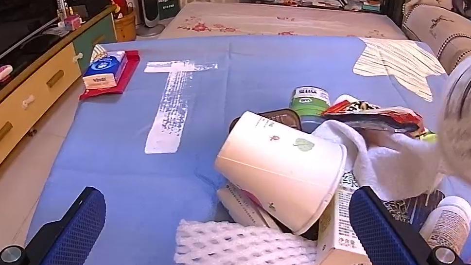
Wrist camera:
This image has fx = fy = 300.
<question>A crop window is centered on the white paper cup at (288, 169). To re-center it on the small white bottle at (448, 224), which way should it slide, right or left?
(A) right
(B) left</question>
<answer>A</answer>
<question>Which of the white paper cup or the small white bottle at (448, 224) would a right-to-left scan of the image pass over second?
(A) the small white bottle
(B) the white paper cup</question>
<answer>B</answer>
